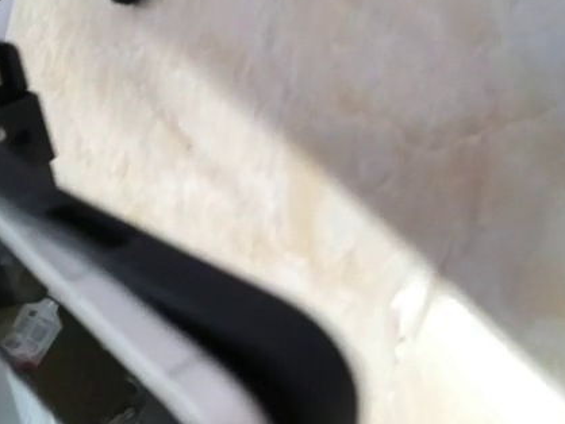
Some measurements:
### Which is farther from the spot the photo was taken from, the spot at pixel column 50, row 268 or the spot at pixel column 29, row 401?
spot at pixel column 29, row 401

### Would you say the spot at pixel column 480, row 235 lies more than 10 cm from where the camera is?
Yes

### What depth does the camera see the spot at pixel column 162, row 315 at, in centimeters? Leave out the unit.
9.5

### Estimate how far from the lens the spot at pixel column 544, row 259 is. Report lengths in centimeters. Leave out the unit.
17.2

